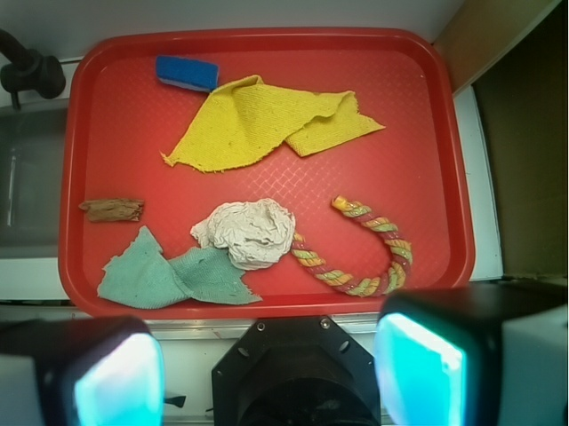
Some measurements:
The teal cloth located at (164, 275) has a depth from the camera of 10.4 in.
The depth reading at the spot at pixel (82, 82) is 11.7 in.
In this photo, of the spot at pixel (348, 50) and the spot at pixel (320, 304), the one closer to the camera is the spot at pixel (320, 304).
